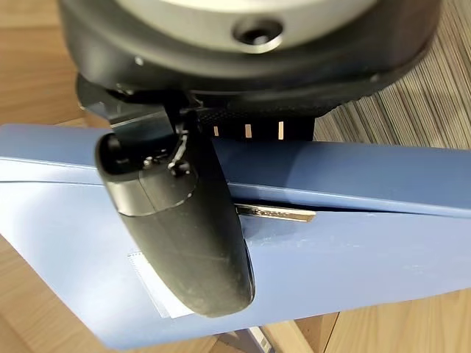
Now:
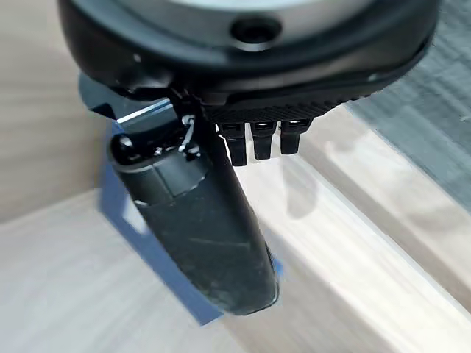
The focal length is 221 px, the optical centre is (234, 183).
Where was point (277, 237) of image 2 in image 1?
hidden
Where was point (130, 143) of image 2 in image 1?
on the gripper
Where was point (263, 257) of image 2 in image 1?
on the gripper
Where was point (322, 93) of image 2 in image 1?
on the gripper
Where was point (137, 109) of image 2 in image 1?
moved
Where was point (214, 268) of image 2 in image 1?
on the gripper
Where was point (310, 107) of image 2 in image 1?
on the gripper
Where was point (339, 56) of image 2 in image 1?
on the gripper
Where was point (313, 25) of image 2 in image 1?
on the gripper
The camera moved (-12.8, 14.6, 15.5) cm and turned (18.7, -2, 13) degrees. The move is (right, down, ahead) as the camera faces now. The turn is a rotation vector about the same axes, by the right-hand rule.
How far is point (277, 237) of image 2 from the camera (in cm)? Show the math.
In image 1: hidden, so can't triangulate
Estimated depth ~ 27.9 cm
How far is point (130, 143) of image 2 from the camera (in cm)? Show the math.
In image 1: it moves with the camera, so can't triangulate
Estimated depth ~ 6.2 cm
